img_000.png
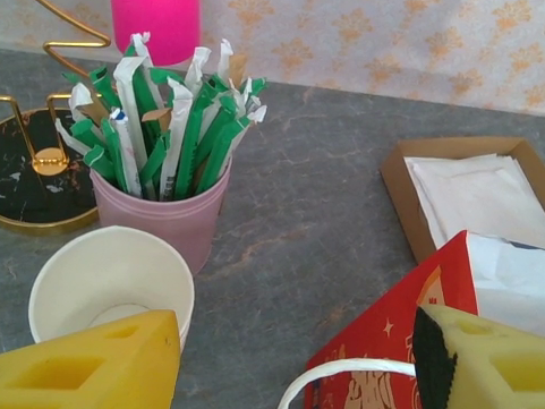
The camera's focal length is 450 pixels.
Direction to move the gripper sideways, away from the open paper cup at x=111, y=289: right.
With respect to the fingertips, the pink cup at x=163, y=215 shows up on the left side of the frame.
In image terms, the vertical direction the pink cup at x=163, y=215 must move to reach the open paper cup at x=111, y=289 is down.
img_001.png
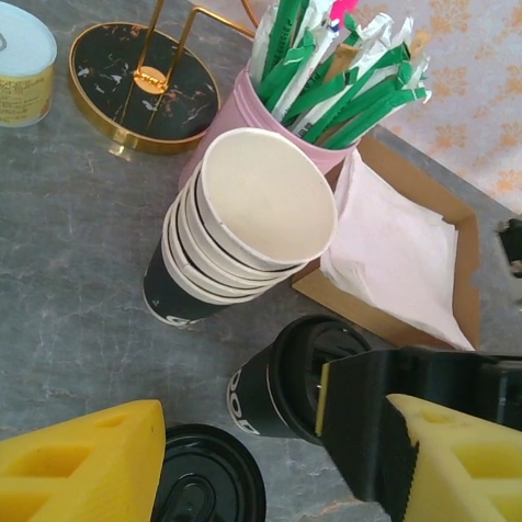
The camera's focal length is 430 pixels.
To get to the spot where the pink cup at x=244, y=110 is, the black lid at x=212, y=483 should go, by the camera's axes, 0.7in to the right, 9.9in up and 1.8in forward.
